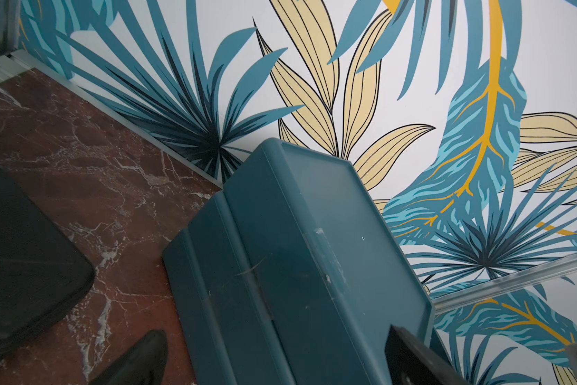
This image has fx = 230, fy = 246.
### The flat black case at (6, 251), left or right of the fingertips, and how much? Measure in m.
0.200 metres to the left.

### remaining TCP advance to the flat black case at (6, 251)? Measure in m.
0.076 metres.

